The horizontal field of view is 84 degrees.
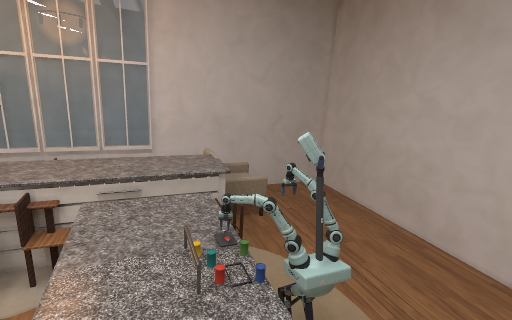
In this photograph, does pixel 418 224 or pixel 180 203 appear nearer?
pixel 180 203

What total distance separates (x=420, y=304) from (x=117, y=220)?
2924 millimetres

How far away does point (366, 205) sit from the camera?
5080 mm

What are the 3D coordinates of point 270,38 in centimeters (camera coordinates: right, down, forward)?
(26.5, -221.8, 518.7)

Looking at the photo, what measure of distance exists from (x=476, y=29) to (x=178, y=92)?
4.194 m

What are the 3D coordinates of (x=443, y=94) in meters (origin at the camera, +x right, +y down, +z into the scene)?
(2.455, -0.858, 3.721)

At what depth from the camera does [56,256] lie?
9.597 ft

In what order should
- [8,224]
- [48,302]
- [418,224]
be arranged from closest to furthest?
[48,302], [8,224], [418,224]

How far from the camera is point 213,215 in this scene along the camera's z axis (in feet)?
7.807

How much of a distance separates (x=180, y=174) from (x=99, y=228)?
4.150 ft

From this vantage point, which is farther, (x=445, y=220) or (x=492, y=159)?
(x=445, y=220)

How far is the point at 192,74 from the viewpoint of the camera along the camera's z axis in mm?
4836

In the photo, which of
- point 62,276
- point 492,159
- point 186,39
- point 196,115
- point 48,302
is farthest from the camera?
point 196,115

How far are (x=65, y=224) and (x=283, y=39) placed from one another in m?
4.486

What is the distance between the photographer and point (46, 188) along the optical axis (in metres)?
2.808

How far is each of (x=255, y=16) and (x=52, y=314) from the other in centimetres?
498.0

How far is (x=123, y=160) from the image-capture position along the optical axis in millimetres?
3622

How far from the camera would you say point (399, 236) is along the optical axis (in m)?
4.119

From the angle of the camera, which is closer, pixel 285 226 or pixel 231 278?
pixel 231 278

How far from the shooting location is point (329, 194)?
5.605 meters

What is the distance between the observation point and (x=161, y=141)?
4926mm

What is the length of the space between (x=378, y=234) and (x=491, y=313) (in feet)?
5.027

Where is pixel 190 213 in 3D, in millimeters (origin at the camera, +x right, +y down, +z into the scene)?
(-551, 450, 2391)
